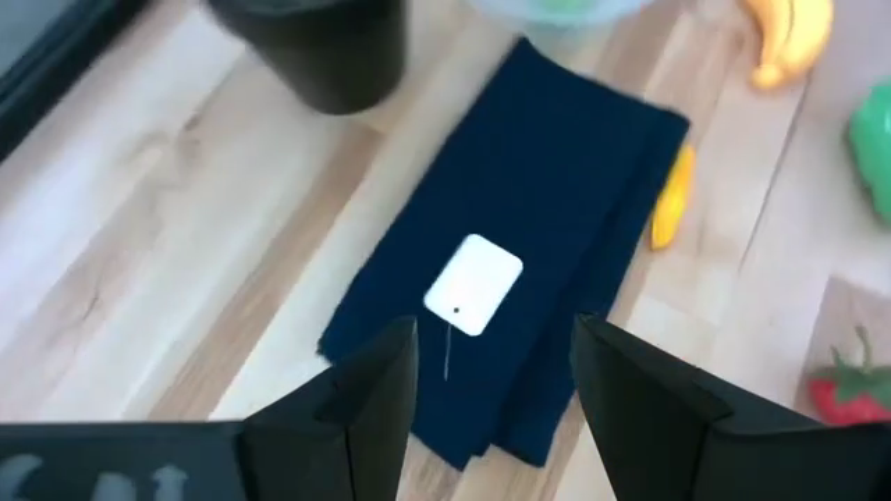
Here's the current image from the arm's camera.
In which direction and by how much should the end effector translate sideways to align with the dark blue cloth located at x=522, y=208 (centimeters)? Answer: For the fingers to line up with the dark blue cloth located at x=522, y=208, the hand should shift 3.1 centimeters to the right.
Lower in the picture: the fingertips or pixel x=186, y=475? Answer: Pixel x=186, y=475 is lower in the picture.
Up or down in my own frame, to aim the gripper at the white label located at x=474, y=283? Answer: In the gripper's frame, the vertical direction toward the white label located at x=474, y=283 is down.
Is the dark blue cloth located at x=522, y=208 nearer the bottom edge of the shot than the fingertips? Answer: No.
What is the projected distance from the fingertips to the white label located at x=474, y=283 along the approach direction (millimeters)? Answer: The along-axis distance from the fingertips to the white label located at x=474, y=283 works out to 127 millimeters.
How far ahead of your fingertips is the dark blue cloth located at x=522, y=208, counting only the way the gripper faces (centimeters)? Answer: Looking down the gripper's axis, the fingertips are behind the dark blue cloth located at x=522, y=208 by 15.5 centimeters.
